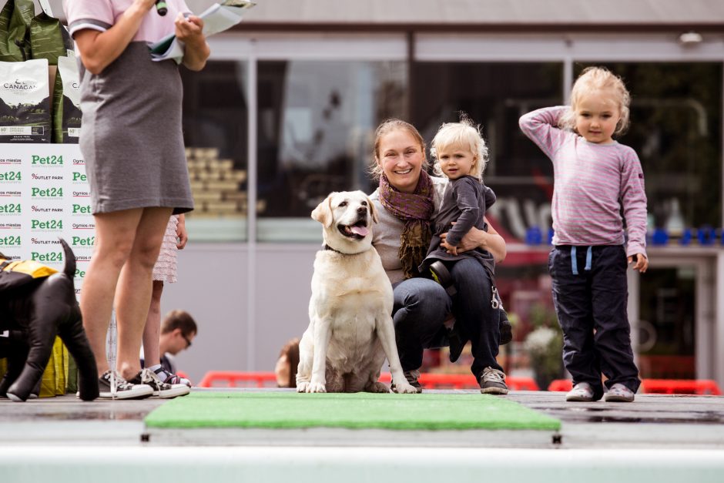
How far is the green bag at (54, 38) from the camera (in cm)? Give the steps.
Endpoints: (49, 16), (49, 65)
True size ≈ 25.3 cm
Size in pixels = 65 − 16 = 49 px
Focal length ≈ 1890 px
Depth = focal length × true size / size in pixels = 1890 × 25.3 / 49 = 975.9 cm
